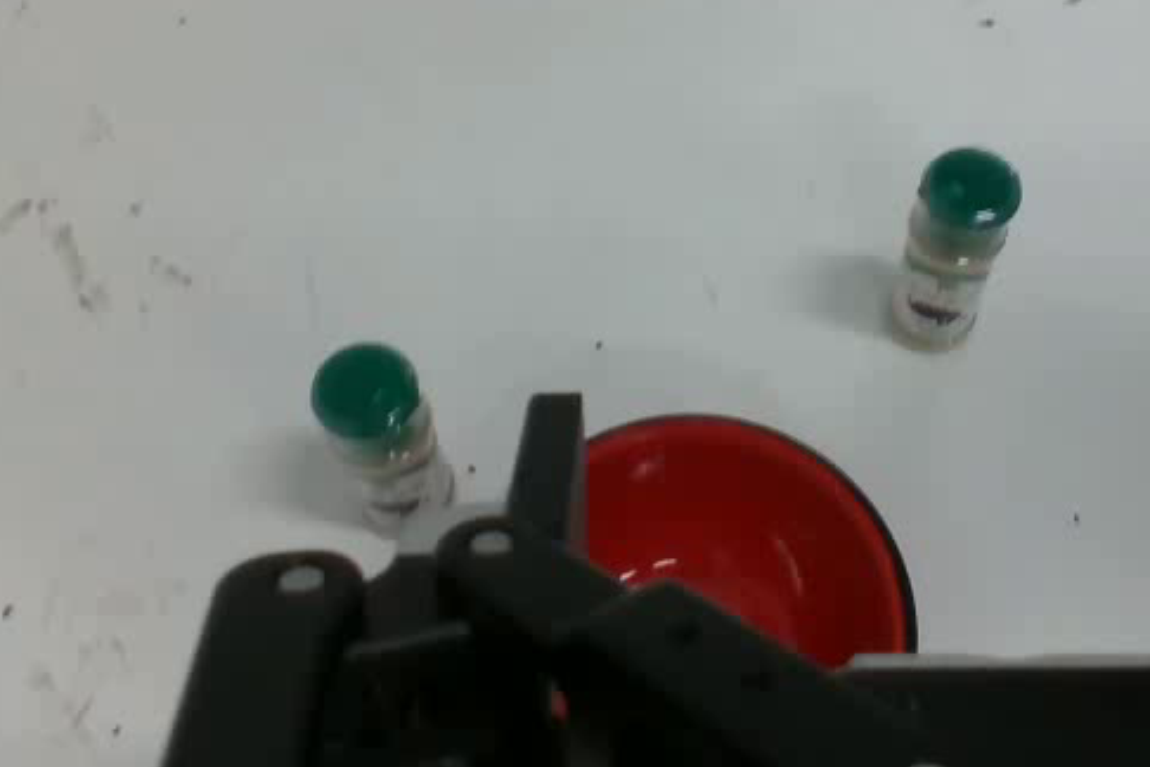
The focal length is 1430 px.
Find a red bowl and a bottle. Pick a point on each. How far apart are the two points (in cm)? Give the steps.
Red bowl: at (720, 505), depth ≈ 54.7 cm
Bottle: at (966, 204), depth ≈ 52.7 cm
Difference in the image plane ≈ 14.5 cm
Depth difference = 54.7 − 52.7 = 2.0 cm
Total distance = √(difference in the image plane² + depth difference²) = √(14.5² + 2.0²) = 14.6 cm
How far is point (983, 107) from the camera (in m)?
0.674
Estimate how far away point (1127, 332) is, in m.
0.612
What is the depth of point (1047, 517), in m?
0.573
